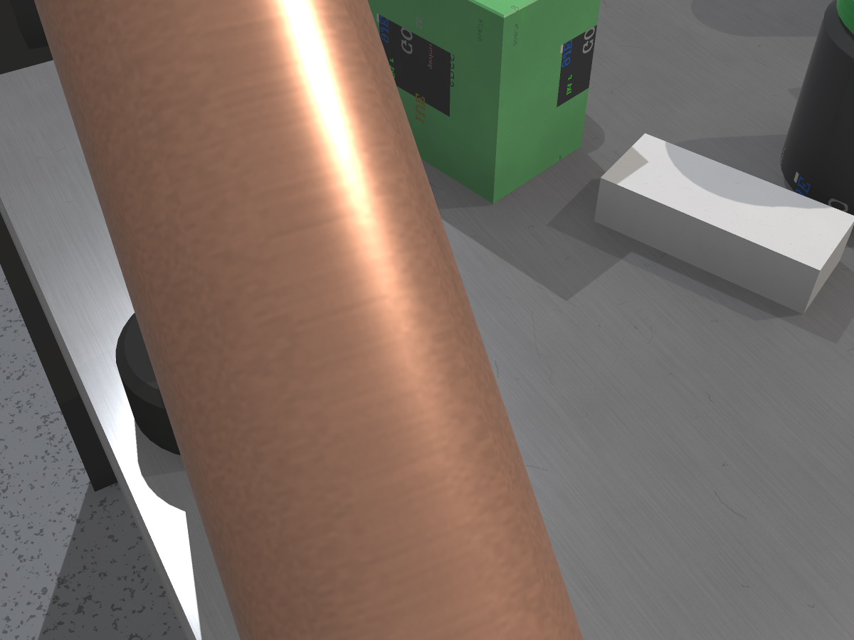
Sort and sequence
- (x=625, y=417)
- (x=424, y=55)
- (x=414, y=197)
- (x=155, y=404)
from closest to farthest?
(x=414, y=197)
(x=155, y=404)
(x=625, y=417)
(x=424, y=55)

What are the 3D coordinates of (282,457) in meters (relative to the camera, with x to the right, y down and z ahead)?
(-0.016, 0.015, 0.109)

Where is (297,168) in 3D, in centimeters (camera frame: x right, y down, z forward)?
(-1.4, -1.7, 11.1)

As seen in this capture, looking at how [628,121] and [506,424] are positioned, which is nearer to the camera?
[506,424]

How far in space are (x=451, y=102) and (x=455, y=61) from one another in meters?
0.023

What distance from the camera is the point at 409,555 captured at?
10.9 centimetres

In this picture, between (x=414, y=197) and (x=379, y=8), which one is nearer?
(x=414, y=197)

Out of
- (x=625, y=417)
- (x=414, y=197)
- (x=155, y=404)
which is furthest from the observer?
(x=625, y=417)

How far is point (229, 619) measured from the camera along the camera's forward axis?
0.334 metres

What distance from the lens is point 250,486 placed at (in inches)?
4.39

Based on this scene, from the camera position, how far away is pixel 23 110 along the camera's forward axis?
535mm

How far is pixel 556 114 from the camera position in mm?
479

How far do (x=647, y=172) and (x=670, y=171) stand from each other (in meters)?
0.010

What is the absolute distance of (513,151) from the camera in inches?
18.44

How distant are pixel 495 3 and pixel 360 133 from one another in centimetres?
32.1

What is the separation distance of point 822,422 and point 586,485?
0.322ft

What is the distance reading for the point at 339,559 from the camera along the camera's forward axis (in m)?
0.109

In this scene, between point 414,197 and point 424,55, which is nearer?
point 414,197

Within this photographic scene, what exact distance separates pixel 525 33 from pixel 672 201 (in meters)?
0.096

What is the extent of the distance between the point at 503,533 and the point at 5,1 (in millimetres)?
858

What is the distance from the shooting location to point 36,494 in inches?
50.30

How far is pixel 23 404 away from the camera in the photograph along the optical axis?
137.8 centimetres

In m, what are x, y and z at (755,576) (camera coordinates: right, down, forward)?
(0.111, 0.087, 0.344)
